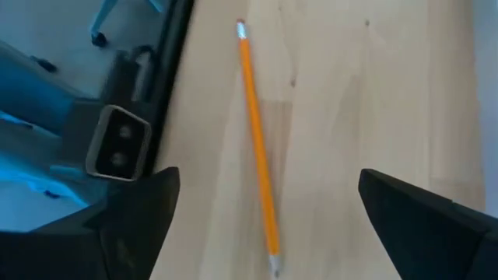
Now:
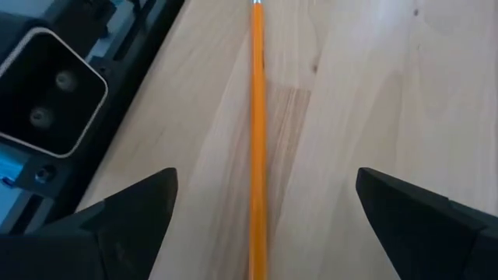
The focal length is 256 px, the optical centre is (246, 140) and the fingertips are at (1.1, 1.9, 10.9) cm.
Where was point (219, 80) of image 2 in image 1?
[224, 104]
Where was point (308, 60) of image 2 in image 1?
[287, 77]
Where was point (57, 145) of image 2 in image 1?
[126, 173]
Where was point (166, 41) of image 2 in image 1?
[177, 79]
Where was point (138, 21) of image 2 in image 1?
[157, 67]
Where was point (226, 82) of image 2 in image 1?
[230, 105]
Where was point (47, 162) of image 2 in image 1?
[117, 184]
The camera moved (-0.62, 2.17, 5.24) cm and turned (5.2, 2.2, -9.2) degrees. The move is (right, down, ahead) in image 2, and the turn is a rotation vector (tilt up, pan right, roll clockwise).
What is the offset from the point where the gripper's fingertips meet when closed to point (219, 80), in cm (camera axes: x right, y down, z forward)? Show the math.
Match in image 1: (224, 104)
Lens distortion: small
Corrected for the turn = (224, 104) rotated by (-5.2, -2.2, 9.2) degrees = (219, 123)
Disparity in y = 123 - 80 = 43 px
Pixels from centre = 123 - 140 = -17 px
Depth = (focal length * move down - pixels from centre * move ahead) / disparity = (256 * 2.17 - (-17) * 5.24) / 43 = (555.52 - (-89.08)) / 43 = 644.6 / 43 = 15.0 cm
Right of the camera = (x - centre x) * depth / focal length = (219 - 246) * 15.0 / 256 = -1.6 cm
Down from the camera = (y - centre y) * depth / focal length = (80 - 140) * 15.0 / 256 = -3.5 cm
Offset = (right, down, depth) - fingertips = (-1.6, -3.5, 15.0) - (1.1, 1.9, 10.9) = (-2.7, -5.4, 4.1) cm
If I closed now, would that point be between the fingertips? no
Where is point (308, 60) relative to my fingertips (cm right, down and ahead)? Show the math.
Match in image 1: (287, 77)
Lens distortion: small
Corrected for the turn = (287, 77) rotated by (-5.2, -2.2, 9.2) degrees = (284, 108)
Disparity in y = 108 - 60 = 48 px
Pixels from centre = 108 - 140 = -32 px
Depth = (focal length * move down - pixels from centre * move ahead) / disparity = (256 * 2.17 - (-32) * 5.24) / 48 = (555.52 - (-167.68)) / 48 = 723.2 / 48 = 15.1 cm
Right of the camera = (x - centre x) * depth / focal length = (308 - 246) * 15.1 / 256 = 3.7 cm
Down from the camera = (y - centre y) * depth / focal length = (60 - 140) * 15.1 / 256 = -4.7 cm
Offset = (right, down, depth) - fingertips = (3.7, -4.7, 15.1) - (1.1, 1.9, 10.9) = (2.6, -6.6, 4.2) cm
If I closed now, would that point be between the fingertips? no
